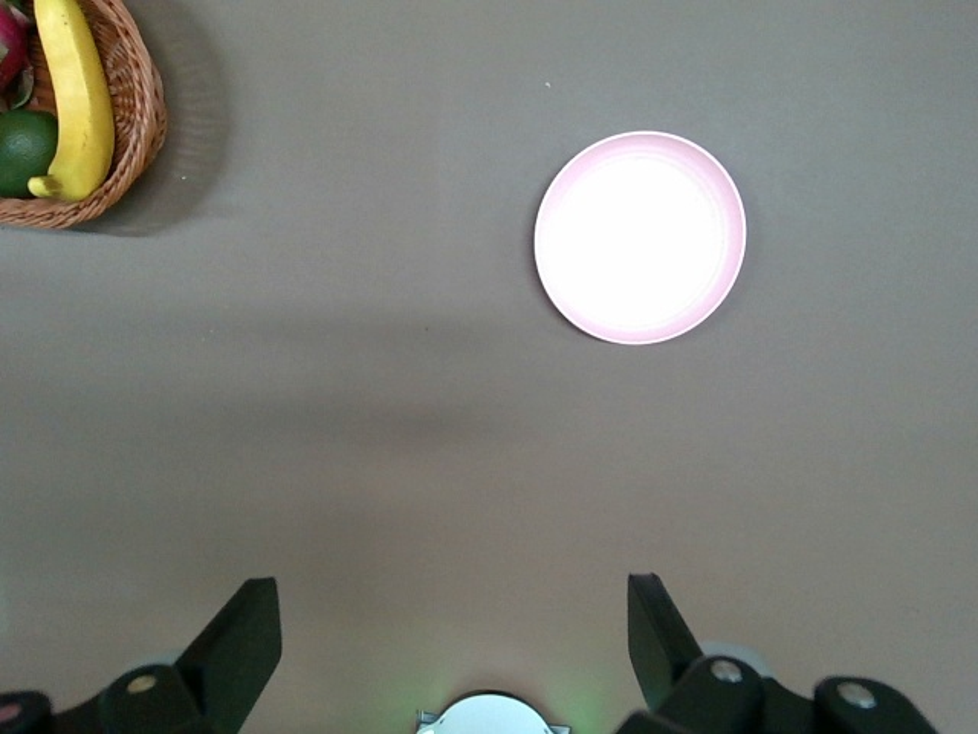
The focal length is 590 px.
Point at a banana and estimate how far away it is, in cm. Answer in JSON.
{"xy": [86, 129], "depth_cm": 53.6}
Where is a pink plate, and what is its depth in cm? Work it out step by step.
Location: (639, 237)
Edges: (640, 132), (640, 343)
Span in pixels = 343 - 132 = 211 px
Physical span ≈ 19.6 cm
Distance = focal length · physical span / span in pixels = 590 · 19.6 / 211 = 54.8 cm
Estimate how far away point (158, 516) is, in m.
0.674
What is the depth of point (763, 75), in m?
0.537
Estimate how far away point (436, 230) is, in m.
0.587
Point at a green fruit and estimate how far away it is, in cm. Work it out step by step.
Location: (28, 130)
Edges: (29, 110), (29, 196)
Span in pixels = 196 - 110 = 86 px
Physical span ≈ 7.6 cm
Distance = focal length · physical span / span in pixels = 590 · 7.6 / 86 = 52.1 cm
